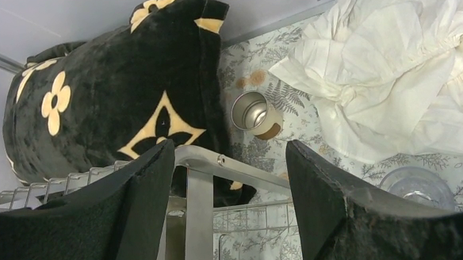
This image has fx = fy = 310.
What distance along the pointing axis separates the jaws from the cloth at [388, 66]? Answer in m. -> roughly 0.265 metres
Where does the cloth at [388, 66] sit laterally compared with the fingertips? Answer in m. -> right by 0.237 metres
